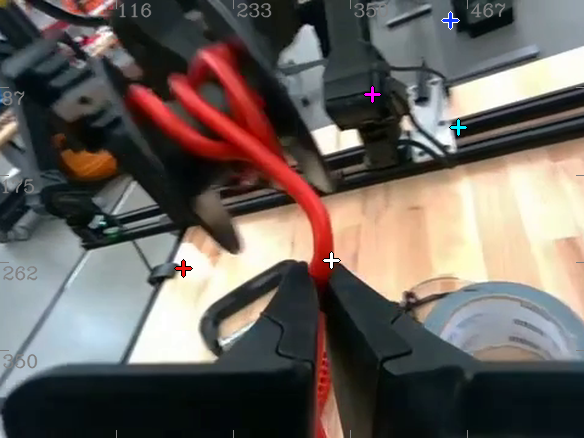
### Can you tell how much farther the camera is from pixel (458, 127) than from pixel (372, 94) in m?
I'd say 0.090 m.

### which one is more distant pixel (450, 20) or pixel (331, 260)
Pixel (450, 20) is farther.

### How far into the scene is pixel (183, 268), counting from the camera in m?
About 0.618 m.

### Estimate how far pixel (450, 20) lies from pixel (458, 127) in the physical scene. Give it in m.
The distance is about 2.276 m.

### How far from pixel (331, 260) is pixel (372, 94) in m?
roughly 0.378 m

